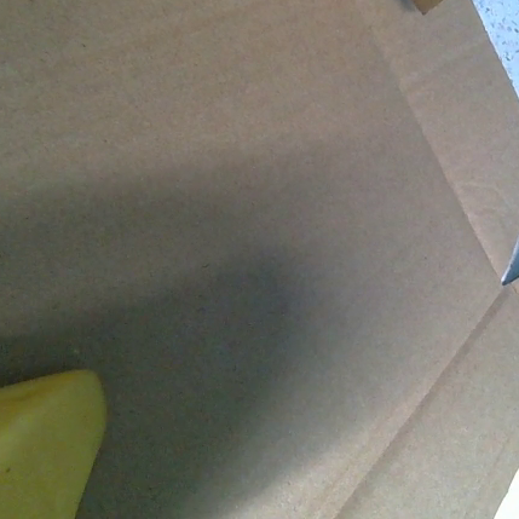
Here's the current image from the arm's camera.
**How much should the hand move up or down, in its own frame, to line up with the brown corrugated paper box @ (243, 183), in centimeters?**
The gripper should go 2.5 centimeters up.

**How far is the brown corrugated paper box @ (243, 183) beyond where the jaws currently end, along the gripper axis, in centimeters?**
Something like 5.2 centimeters.

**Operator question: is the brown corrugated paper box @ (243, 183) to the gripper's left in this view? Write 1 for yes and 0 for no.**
1

